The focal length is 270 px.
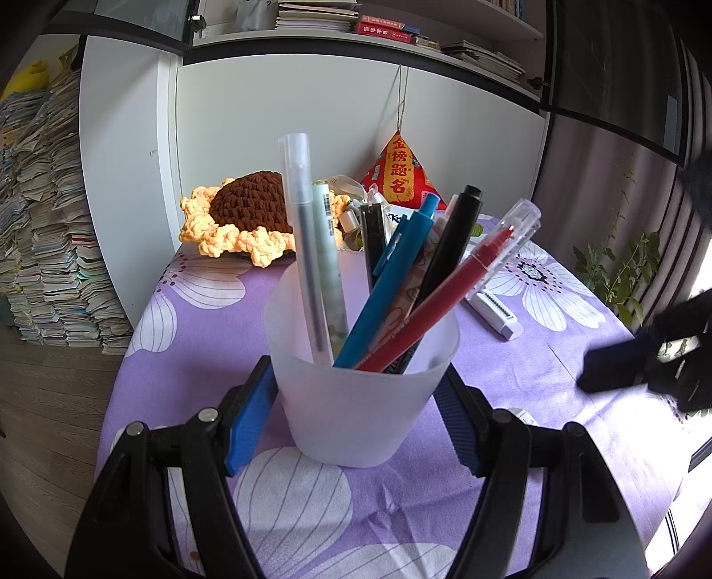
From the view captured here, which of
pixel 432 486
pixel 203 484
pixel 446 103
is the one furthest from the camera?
pixel 446 103

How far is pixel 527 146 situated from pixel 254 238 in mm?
876

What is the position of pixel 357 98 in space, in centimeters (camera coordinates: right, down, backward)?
(0.0, -43.1, -50.2)

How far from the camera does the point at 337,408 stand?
0.087 metres

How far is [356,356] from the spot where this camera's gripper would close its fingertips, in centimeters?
2.2

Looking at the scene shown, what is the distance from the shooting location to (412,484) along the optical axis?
0.399ft

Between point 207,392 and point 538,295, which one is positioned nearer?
point 207,392

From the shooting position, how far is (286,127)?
50.7 cm

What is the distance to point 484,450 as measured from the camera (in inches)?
2.53

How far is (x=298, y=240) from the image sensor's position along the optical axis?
10.8 cm

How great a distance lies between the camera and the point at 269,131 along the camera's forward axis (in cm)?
50.1

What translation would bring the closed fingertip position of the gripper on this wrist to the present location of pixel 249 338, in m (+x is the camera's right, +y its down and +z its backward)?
(-0.085, 0.002, -0.072)

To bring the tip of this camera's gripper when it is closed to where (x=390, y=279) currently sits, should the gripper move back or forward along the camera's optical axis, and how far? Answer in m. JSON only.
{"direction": "back", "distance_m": 0.021}

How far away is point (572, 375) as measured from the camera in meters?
0.189

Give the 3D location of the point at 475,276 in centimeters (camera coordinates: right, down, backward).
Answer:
(4.0, -0.5, -8.7)

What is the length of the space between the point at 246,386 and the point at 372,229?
85 mm

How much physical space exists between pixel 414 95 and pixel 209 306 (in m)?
0.629

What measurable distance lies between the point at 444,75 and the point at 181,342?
767mm

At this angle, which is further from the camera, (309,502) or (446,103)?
(446,103)

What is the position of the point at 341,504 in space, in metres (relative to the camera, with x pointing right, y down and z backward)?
(-0.009, 0.111, -0.110)

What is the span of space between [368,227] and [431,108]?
62.8cm

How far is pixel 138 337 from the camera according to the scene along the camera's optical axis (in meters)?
0.178

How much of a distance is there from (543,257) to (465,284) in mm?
418

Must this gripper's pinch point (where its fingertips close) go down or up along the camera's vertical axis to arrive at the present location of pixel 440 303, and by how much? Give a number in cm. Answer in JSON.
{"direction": "up", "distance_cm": 3.0}

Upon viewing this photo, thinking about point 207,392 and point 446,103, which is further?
point 446,103

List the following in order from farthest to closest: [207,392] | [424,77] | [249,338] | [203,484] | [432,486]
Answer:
[424,77]
[249,338]
[207,392]
[432,486]
[203,484]

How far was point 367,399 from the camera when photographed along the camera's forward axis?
82mm
